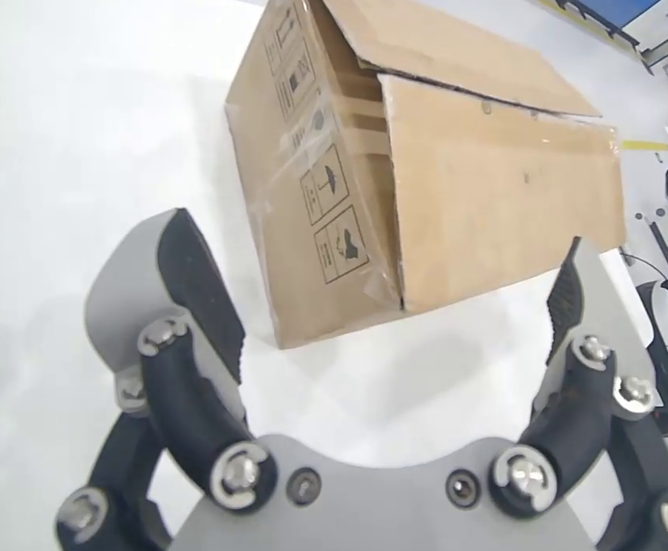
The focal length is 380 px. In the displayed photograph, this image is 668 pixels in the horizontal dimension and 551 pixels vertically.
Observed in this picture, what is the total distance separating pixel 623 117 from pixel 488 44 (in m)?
3.743

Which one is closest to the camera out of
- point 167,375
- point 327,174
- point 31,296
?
point 167,375

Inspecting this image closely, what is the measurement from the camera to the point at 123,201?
296mm

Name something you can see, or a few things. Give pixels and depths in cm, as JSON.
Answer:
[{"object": "box", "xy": [437, 159], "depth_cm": 19.7}]

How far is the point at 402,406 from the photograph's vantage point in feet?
1.208

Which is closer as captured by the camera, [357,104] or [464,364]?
[357,104]

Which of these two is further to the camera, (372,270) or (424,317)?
(424,317)

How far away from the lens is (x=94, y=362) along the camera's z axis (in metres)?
0.265

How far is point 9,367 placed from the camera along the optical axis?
244mm

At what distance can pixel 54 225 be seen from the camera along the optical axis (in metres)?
0.271

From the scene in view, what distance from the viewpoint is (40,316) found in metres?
0.257

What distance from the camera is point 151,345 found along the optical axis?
0.277 ft

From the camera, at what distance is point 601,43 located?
326.5cm

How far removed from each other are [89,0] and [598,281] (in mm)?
437

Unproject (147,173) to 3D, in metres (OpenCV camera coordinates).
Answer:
(-0.148, -0.081, 0.308)

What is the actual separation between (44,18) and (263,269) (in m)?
0.271

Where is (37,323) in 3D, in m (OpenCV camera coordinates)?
(-0.183, 0.029, 0.256)

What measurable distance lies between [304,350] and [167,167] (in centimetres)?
19.0
